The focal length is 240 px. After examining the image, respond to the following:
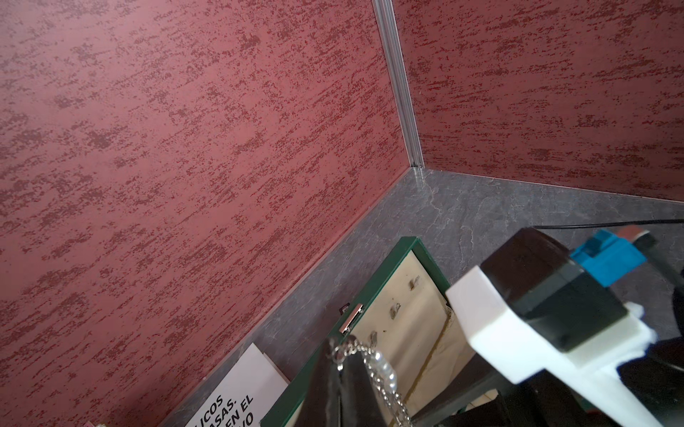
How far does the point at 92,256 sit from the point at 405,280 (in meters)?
0.467

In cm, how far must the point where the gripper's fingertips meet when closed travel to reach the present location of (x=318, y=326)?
43.3

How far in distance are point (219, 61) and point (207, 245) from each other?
0.317m

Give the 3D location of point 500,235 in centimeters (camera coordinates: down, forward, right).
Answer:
(4.4, 48.5, 32.5)

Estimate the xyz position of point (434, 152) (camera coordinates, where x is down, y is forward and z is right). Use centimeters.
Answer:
(-18.1, 77.3, 30.6)

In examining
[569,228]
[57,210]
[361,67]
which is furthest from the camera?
[361,67]

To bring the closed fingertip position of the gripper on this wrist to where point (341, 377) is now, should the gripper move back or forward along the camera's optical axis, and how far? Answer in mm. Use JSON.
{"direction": "back", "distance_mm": 21}

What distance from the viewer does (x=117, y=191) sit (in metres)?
0.371

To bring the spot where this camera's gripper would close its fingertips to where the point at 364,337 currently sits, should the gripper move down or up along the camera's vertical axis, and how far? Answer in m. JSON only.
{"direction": "down", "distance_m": 0.076}

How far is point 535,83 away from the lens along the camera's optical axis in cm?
49.1

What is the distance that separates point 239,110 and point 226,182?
5.17 inches

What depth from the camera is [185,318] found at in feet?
1.567

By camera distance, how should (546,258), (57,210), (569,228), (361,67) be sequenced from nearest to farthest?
(546,258), (57,210), (569,228), (361,67)

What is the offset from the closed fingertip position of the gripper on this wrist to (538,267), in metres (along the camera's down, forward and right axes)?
(-0.032, -0.010, 0.070)

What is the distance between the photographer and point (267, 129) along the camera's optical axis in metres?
0.499

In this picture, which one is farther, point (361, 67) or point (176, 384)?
point (361, 67)

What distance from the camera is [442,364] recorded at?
0.967 ft

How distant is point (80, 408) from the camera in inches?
15.86

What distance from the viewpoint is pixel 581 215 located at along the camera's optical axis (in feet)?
1.483

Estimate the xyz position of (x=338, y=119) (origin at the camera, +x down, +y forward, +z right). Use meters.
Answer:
(-0.220, 0.610, -0.002)

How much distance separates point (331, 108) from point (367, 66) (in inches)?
6.21

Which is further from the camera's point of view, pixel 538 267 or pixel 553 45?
pixel 553 45

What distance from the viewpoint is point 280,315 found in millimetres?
552

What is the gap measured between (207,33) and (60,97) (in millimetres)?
218

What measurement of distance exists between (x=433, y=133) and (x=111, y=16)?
72.6cm

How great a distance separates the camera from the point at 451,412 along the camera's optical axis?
6.00 inches

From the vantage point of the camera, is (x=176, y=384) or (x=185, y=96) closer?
(x=185, y=96)
